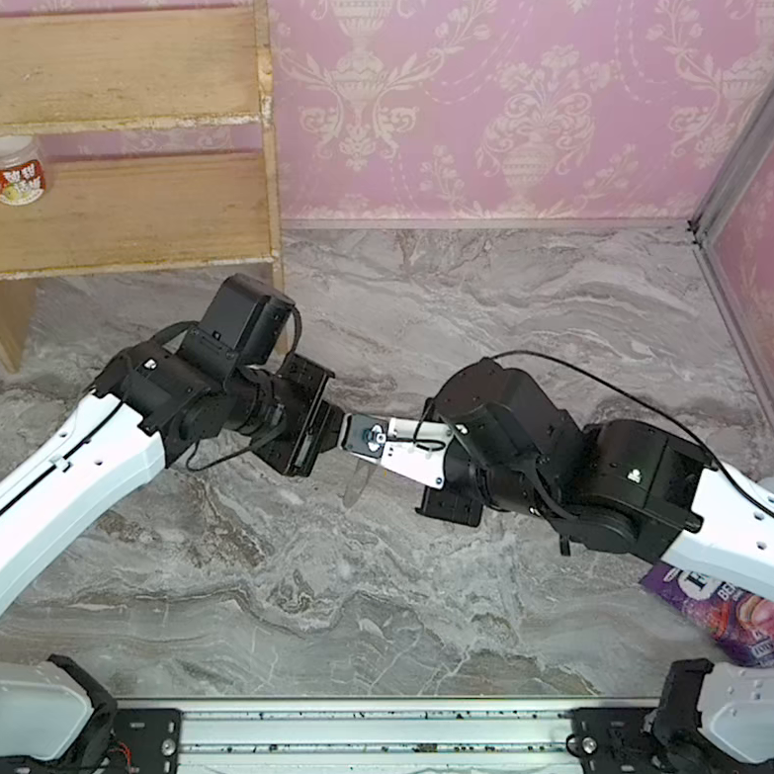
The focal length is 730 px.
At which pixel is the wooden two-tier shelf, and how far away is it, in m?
(96, 142), 1.157 m
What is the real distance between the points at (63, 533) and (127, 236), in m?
0.513
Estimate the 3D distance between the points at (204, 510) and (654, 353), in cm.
67.7
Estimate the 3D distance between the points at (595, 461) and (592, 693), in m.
0.437
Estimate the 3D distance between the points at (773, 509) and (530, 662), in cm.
44.0
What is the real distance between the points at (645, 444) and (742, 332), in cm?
80.1
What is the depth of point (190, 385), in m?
0.526
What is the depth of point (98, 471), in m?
0.480
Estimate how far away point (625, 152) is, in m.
1.167
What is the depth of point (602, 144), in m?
1.154
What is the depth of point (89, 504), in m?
0.484
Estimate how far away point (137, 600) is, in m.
0.847
